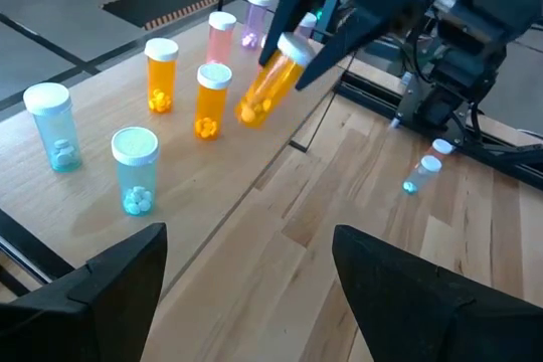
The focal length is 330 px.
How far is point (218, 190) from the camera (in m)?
0.255
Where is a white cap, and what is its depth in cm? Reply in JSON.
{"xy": [161, 48], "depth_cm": 26.3}
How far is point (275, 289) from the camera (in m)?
0.367
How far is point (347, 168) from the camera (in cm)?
52.3
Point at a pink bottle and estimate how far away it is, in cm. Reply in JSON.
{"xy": [221, 19], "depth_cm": 32.2}
